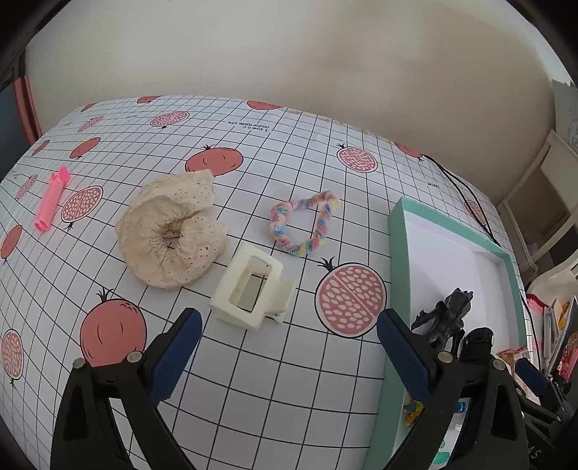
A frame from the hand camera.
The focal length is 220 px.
**Question:** Check whether the distance from the camera to point <206, 353> exceeds 8 centimetres. (yes/no)
**Answer:** yes

**Question:** Is point <182, 417> out past 20 centimetres from the camera? (yes/no)
**Answer:** no

**Question:** Guess how far point <279, 338> is from the lens. [cm] Round it. Don't use digits.
**Answer:** fifteen centimetres

**Question:** So is point <285, 354> further from the camera than 30 centimetres, would you say? (yes/no)
**Answer:** no

**Question:** What's the distance from my viewpoint to point <245, 423>? [cm] Round it. Don't use digits.
**Answer:** eleven centimetres

**Question:** is the camera less than 40 centimetres away from point <336, 236>
(yes/no)
**Answer:** yes

**Question:** Compute the depth of point <460, 234> in camera coordinates. [cm] Round it. Don't use digits.
**Answer:** twenty-two centimetres

**Question:** What is the distance between point <279, 338> and point <460, 234>, measured point to point? [cm] Round it. Don't use digits.
**Answer:** twenty-five centimetres

